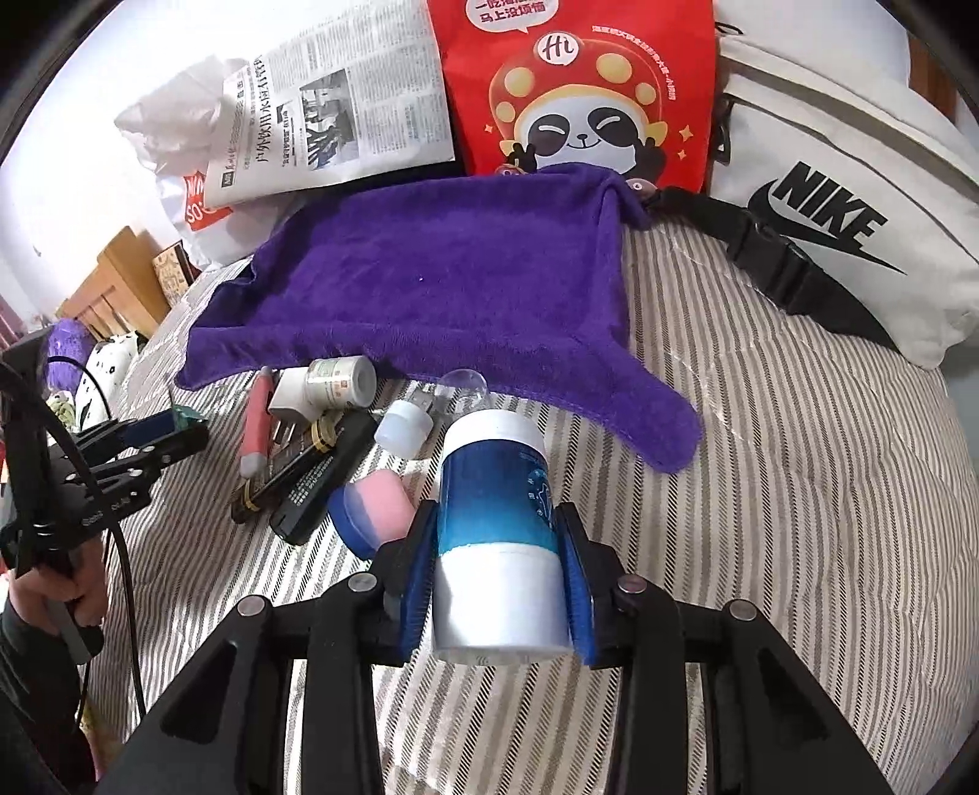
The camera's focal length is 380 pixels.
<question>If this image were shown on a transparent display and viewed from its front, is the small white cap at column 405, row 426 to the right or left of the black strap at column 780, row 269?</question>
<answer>left</answer>
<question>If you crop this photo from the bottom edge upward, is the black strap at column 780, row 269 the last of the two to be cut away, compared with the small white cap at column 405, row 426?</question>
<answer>yes</answer>
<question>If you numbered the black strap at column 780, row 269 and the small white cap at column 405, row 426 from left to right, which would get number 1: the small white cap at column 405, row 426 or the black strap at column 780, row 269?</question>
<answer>the small white cap</answer>
